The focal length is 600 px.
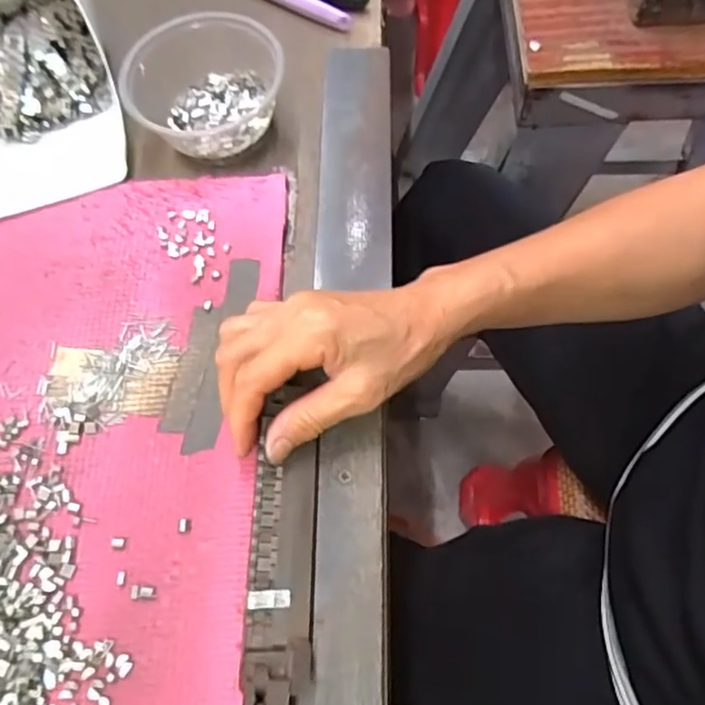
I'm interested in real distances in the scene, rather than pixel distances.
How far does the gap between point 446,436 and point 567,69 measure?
2.214 ft

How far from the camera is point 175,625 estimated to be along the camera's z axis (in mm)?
307

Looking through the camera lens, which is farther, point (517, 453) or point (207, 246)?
point (517, 453)

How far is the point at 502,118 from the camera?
3.706 ft

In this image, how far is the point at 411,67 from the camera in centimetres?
134.2

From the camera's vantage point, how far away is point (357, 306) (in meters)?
0.30

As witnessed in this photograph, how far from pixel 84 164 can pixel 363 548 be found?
1.063ft

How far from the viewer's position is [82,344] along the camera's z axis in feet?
1.21

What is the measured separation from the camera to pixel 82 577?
31.6cm

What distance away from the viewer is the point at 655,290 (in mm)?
346

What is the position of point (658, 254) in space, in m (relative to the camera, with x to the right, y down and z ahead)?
(0.174, -0.056, 0.334)

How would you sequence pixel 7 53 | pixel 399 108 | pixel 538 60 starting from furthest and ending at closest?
pixel 399 108
pixel 538 60
pixel 7 53

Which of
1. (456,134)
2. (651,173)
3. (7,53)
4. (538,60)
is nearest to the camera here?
(7,53)

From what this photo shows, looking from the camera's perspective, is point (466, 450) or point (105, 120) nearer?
point (105, 120)

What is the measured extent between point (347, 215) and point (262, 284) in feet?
0.25

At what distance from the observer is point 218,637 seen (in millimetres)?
304

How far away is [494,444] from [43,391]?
0.81m

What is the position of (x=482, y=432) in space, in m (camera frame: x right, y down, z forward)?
(0.228, 0.139, 1.044)

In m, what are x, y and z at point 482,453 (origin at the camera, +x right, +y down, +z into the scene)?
(0.224, 0.172, 1.023)

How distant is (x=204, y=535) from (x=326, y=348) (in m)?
0.12

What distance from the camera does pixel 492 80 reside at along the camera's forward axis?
0.86m

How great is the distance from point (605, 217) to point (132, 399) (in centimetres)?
29.6

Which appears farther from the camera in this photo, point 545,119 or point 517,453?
point 517,453
